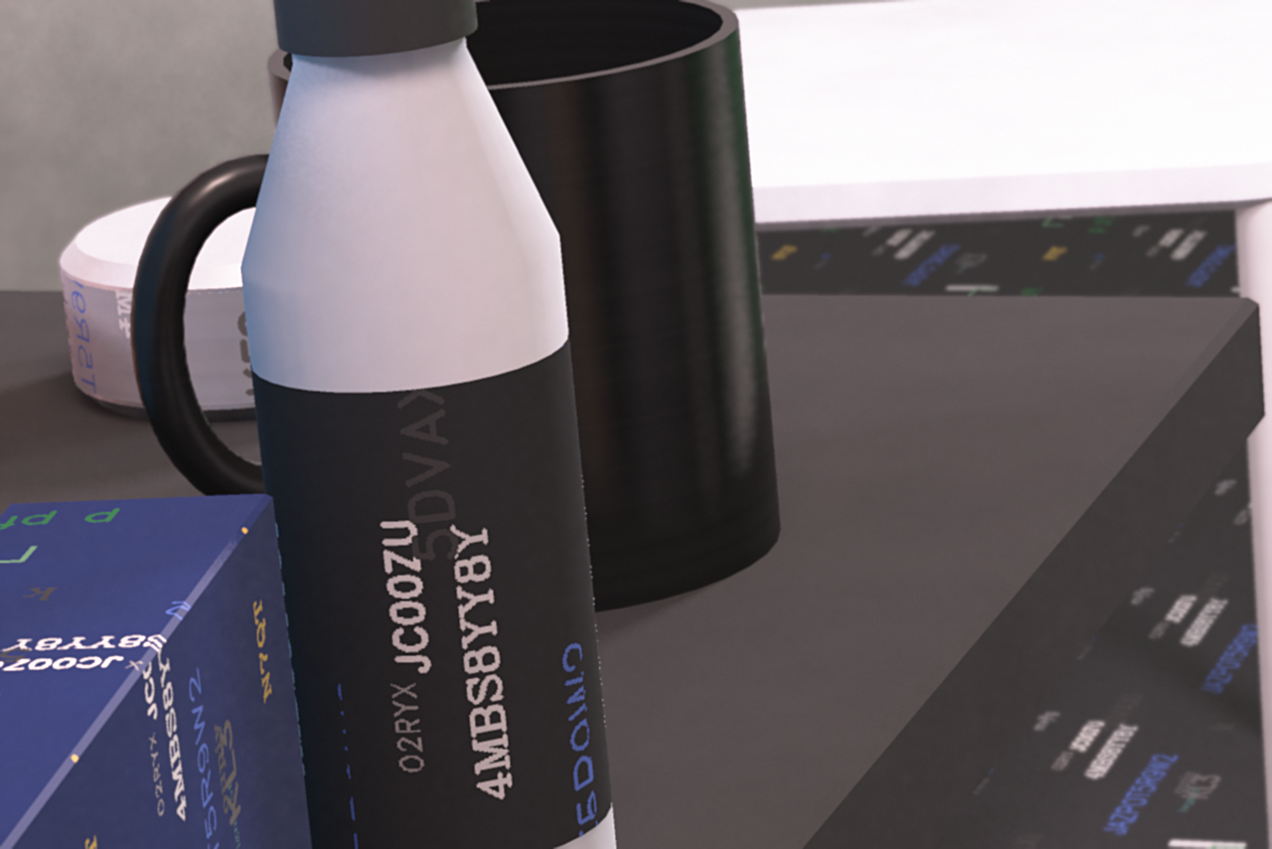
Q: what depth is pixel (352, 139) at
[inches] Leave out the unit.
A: 27.8
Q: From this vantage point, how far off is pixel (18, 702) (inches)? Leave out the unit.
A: 23.9
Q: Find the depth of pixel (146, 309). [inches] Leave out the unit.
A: 34.7
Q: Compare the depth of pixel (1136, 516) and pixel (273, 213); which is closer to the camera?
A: pixel (273, 213)
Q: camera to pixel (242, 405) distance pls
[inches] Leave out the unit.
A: 40.9
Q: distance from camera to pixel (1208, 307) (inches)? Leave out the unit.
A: 41.9
